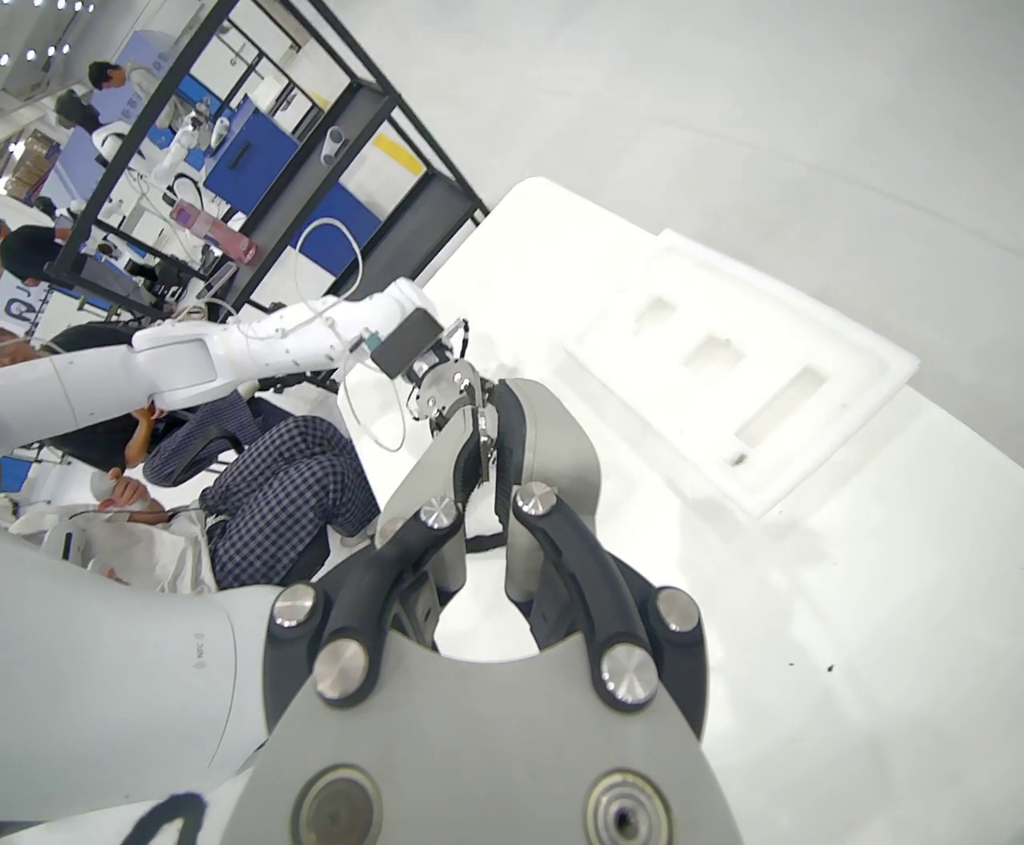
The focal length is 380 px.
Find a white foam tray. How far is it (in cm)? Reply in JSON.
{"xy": [745, 376], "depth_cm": 39.0}
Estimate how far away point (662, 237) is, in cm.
47.4
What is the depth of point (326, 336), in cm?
47.1
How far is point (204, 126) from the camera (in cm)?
215.8
